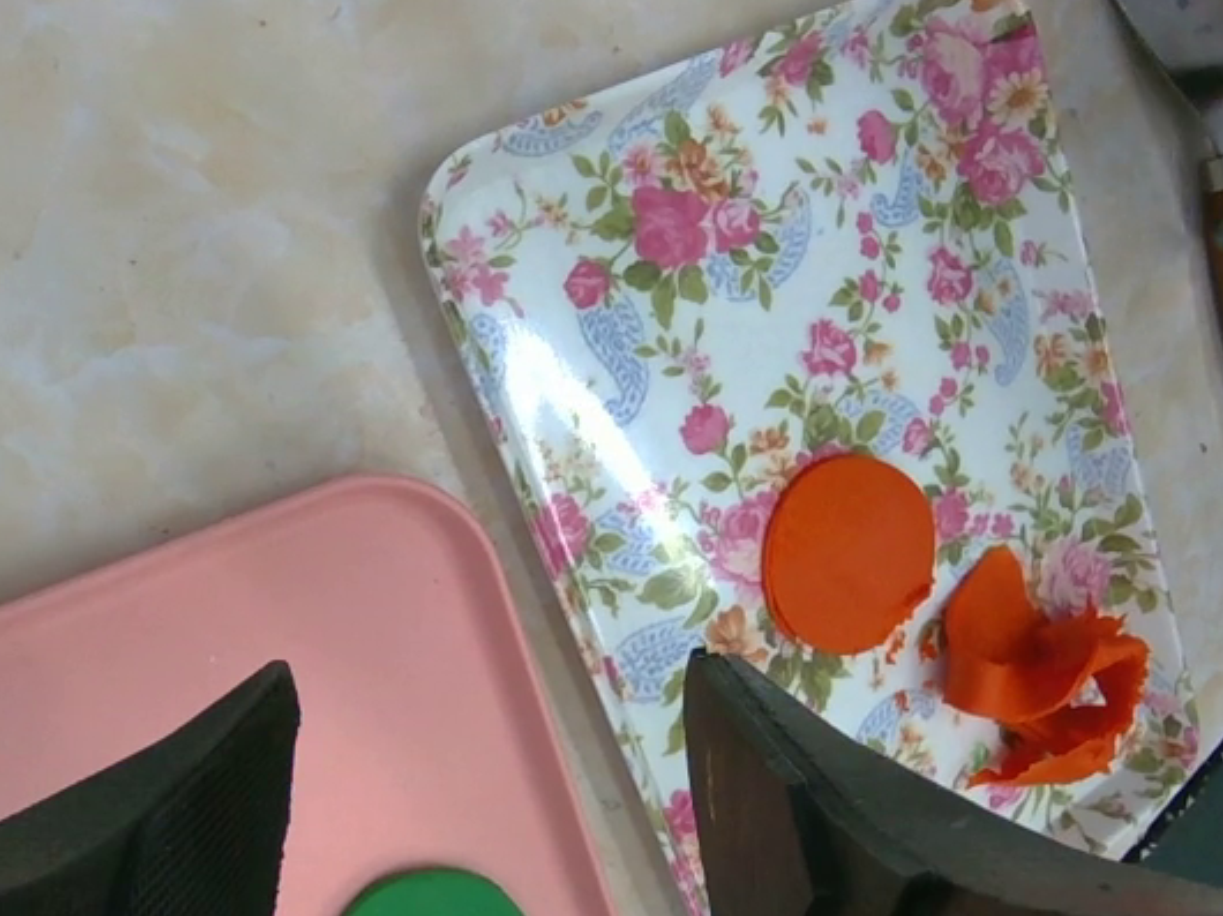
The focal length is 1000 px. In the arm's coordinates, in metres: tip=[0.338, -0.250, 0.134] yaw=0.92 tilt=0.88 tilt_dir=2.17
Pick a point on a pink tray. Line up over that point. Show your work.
Pink tray: pixel (400, 656)
Going straight down, the gripper lands at: (348, 607)
Error right in the image ≈ 0.014 m
Error up in the image ≈ -0.013 m
Image right, in the arm's axes = (cos(yaw), sin(yaw)) = (cos(0.92), sin(0.92)) = (0.606, 0.796)
Image up, in the arm's axes = (-sin(yaw), cos(yaw)) = (-0.796, 0.606)
Move = error right · image right + error up · image up = 0.014 · (0.606, 0.796) + (-0.013) · (-0.796, 0.606) = (0.019, 0.003) m
Target = tip + move = (0.338, -0.250) + (0.019, 0.003) = (0.357, -0.247) m
Length of the move = √(0.019² + 0.003²) = 0.019 m
Lined up already (within 0.02 m)? 0.019 < 0.02, so yes
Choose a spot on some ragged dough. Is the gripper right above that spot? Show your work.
Ragged dough: pixel (1039, 672)
Going straight down, the gripper lands at: (348, 607)
Error right in the image ≈ 0.225 m
Error up in the image ≈ -0.028 m
Image right, in the arm's axes = (cos(yaw), sin(yaw)) = (cos(0.92), sin(0.92)) = (0.606, 0.796)
Image up, in the arm's axes = (-sin(yaw), cos(yaw)) = (-0.796, 0.606)
Move = error right · image right + error up · image up = 0.225 · (0.606, 0.796) + (-0.028) · (-0.796, 0.606) = (0.159, 0.162) m
Target = tip + move = (0.338, -0.250) + (0.159, 0.162) = (0.497, -0.088) m
Length of the move = √(0.159² + 0.162²) = 0.227 m
Lined up (within 0.02 m)? 0.227 ≥ 0.02, so no
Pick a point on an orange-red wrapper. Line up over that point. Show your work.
Orange-red wrapper: pixel (845, 554)
Going straight down, the gripper lands at: (348, 607)
Error right in the image ≈ 0.154 m
Error up in the image ≈ 0.011 m
Image right, in the arm's axes = (cos(yaw), sin(yaw)) = (cos(0.92), sin(0.92)) = (0.606, 0.796)
Image up, in the arm's axes = (-sin(yaw), cos(yaw)) = (-0.796, 0.606)
Move = error right · image right + error up · image up = 0.154 · (0.606, 0.796) + 0.011 · (-0.796, 0.606) = (0.085, 0.129) m
Target = tip + move = (0.338, -0.250) + (0.085, 0.129) = (0.423, -0.121) m
Length of the move = √(0.085² + 0.129²) = 0.154 m
Lined up already (within 0.02 m)? 0.154 ≥ 0.02, so no
